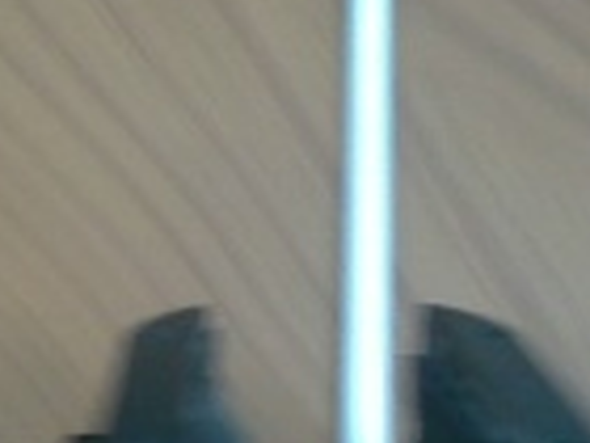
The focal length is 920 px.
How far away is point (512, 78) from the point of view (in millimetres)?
168

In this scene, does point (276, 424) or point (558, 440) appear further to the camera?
point (276, 424)

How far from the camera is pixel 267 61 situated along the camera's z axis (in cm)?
16.9

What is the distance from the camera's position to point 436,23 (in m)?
0.17

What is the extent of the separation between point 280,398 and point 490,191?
0.05m

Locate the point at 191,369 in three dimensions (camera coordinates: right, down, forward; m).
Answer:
(-0.010, 0.015, 0.090)

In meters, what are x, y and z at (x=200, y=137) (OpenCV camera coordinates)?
(-0.017, -0.014, 0.164)

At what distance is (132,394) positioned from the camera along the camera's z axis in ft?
0.28

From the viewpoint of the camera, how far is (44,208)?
0.16 m

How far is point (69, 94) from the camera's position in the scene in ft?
0.55

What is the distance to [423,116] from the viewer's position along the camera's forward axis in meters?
0.17

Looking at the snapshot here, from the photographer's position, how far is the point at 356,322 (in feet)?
0.50

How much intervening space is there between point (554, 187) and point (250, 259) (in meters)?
0.05

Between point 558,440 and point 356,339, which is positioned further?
point 356,339

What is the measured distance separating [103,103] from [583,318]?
91 mm

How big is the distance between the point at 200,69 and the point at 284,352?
5.4cm

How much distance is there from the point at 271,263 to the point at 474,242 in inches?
1.35

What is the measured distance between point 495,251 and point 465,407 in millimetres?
78

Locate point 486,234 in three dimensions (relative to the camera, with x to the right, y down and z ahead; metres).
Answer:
(0.032, 0.003, 0.158)

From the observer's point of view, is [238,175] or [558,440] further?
[238,175]

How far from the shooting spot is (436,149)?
16.3 centimetres
